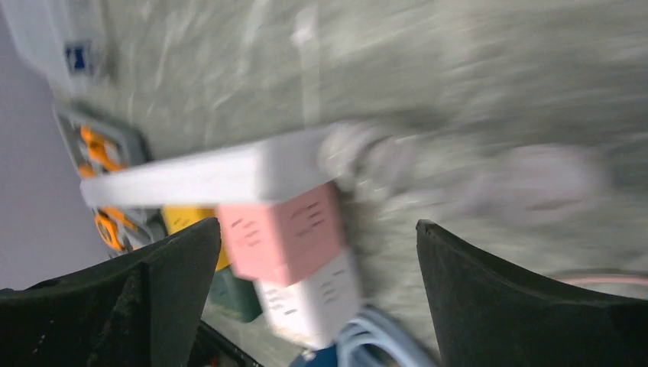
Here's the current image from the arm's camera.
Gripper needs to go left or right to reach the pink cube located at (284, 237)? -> Left
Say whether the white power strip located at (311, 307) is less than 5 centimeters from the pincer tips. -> No
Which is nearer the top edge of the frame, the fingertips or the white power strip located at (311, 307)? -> The fingertips
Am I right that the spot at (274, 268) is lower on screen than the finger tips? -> Yes
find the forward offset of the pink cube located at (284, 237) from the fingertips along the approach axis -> 1.1 inches
